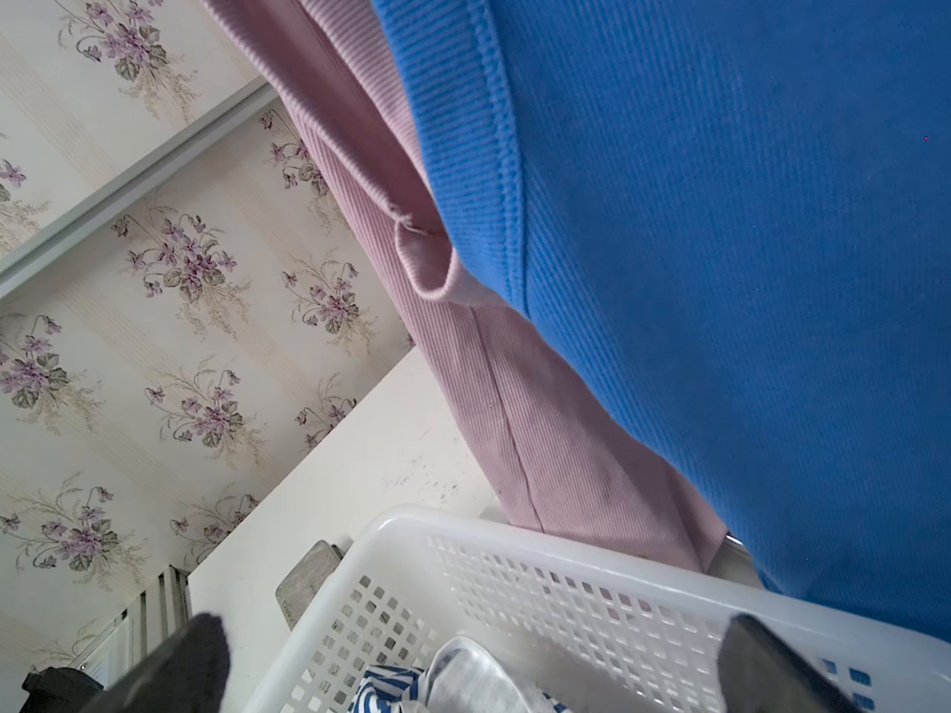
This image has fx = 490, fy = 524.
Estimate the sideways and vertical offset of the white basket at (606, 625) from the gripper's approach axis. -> right 7.5 centimeters / down 15.3 centimeters
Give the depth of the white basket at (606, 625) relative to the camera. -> 26.9 centimeters
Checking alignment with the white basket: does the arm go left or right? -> right
